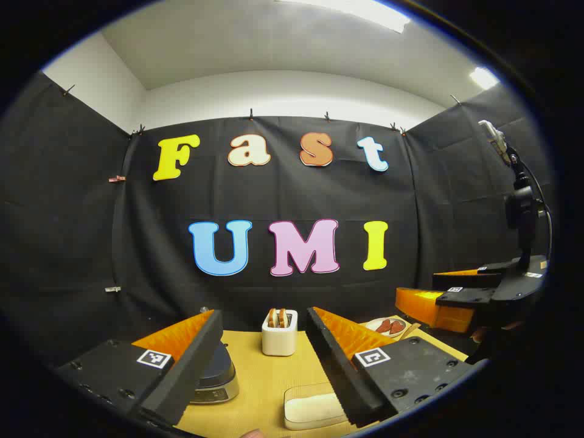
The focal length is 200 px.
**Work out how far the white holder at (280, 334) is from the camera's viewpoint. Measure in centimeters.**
Somewhere near 59.6 cm.

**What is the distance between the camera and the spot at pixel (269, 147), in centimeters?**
Depth: 107.7 cm.

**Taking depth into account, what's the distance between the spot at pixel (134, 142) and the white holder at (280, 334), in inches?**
~63.4 in

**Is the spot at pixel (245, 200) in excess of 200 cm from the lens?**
No.

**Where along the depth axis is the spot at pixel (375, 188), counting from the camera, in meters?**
Close to 1.088 m.

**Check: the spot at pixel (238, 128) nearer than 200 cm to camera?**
Yes.

